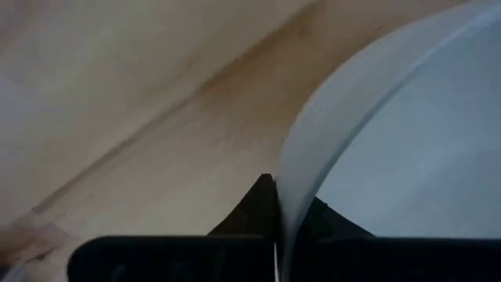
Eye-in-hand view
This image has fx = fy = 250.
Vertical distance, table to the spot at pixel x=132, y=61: 0.0 cm
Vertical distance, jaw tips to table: 4.3 cm
